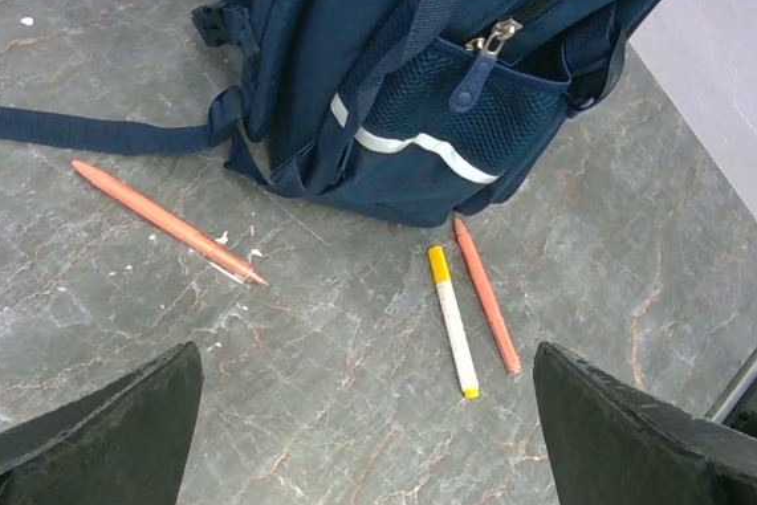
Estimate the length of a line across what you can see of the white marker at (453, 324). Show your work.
True span: about 12.3 cm
Edges: (434, 246), (472, 398)
Apparent span = sqrt((472 - 434)^2 + (398 - 246)^2) = 157 px
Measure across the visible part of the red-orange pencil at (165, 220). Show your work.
True span: about 14.7 cm
Edges: (73, 161), (266, 284)
Apparent span = sqrt((266 - 73)^2 + (284 - 161)^2) = 229 px
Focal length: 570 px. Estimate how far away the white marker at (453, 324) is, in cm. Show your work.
Depth = focal length * true span / apparent span = 570 * 12.3 / 157 = 44.7 cm
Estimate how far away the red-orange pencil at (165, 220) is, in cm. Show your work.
Depth = focal length * true span / apparent span = 570 * 14.7 / 229 = 36.6 cm
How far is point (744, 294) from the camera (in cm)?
63.6
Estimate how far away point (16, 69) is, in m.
0.380
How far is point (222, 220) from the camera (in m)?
0.404
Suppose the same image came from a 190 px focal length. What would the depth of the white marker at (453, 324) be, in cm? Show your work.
Depth = focal length * true span / apparent span = 190 * 12.3 / 157 = 14.9 cm
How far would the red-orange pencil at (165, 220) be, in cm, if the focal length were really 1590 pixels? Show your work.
Depth = focal length * true span / apparent span = 1590 * 14.7 / 229 = 102.1 cm
